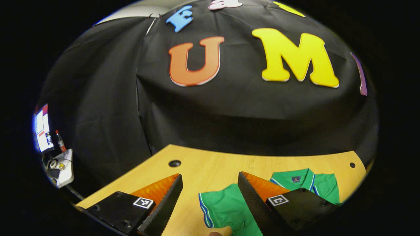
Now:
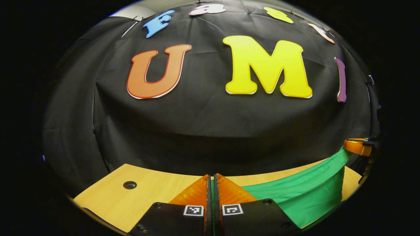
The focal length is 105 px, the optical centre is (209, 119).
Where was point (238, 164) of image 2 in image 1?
[272, 145]
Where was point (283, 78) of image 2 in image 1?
[312, 67]
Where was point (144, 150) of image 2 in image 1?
[189, 131]
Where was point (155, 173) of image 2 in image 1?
[198, 151]
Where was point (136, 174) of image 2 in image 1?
[181, 153]
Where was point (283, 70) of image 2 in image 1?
[311, 60]
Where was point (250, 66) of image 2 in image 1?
[281, 56]
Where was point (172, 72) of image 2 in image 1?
[211, 62]
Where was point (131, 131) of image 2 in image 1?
[176, 115]
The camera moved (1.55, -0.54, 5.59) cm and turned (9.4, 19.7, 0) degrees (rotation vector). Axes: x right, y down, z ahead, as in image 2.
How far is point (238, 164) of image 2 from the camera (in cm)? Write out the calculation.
Same point in image 1: (272, 145)
Lens distortion: too large to triangulate
Estimated depth ≈ 36.1 cm
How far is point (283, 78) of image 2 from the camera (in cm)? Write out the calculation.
Same point in image 1: (312, 67)
Lens distortion: too large to triangulate
Estimated depth ≈ 28.5 cm
